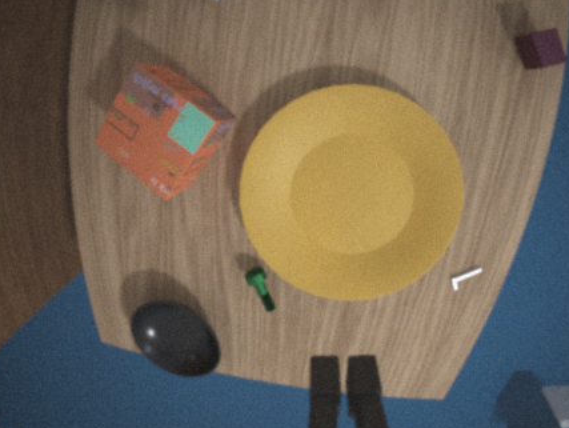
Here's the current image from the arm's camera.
Operator: Farther one, the cube at column 540, row 50 or the hex key at column 464, row 275? Return JSON.
Robot: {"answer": "hex key"}
Operator: Can you measure the plate at column 351, row 192 to the bowl at column 176, row 338 (cm)? Return JSON.
Robot: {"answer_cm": 29.0}
Operator: I need to know: is the plate at column 351, row 192 over 20 cm from the camera? Return JSON.
Robot: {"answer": true}
